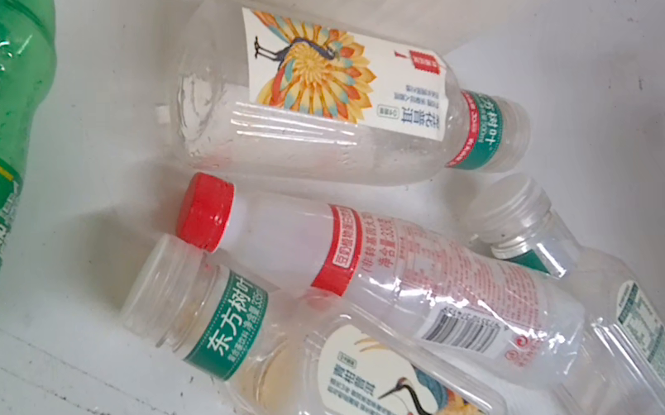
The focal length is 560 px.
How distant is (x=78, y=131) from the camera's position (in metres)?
0.23

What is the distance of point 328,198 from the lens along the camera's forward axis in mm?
301

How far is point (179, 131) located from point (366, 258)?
98 mm

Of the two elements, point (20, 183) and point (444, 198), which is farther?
point (444, 198)

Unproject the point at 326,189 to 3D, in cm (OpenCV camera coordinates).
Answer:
(-0.6, -0.8, 30.0)

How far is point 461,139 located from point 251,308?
14.5 cm

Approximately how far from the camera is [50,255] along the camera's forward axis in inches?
8.28

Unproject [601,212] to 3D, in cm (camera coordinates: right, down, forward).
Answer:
(19.1, 0.5, 44.5)

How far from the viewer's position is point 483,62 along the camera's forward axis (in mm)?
406

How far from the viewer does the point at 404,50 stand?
26.7cm

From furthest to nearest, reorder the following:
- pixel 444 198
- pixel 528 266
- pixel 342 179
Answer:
pixel 444 198
pixel 528 266
pixel 342 179

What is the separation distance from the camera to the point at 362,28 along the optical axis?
27.6 centimetres

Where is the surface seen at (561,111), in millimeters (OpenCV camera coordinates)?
(163, -65, 445)

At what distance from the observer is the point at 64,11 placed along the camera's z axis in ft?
0.78

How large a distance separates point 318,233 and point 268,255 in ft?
0.08

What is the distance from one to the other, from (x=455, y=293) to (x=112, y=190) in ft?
0.52

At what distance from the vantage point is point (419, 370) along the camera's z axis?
22.9cm

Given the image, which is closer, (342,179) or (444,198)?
(342,179)

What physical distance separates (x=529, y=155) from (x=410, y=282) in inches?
7.90

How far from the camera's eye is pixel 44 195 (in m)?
0.21

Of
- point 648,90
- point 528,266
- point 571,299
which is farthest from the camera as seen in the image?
point 648,90

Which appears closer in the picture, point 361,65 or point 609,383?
point 361,65
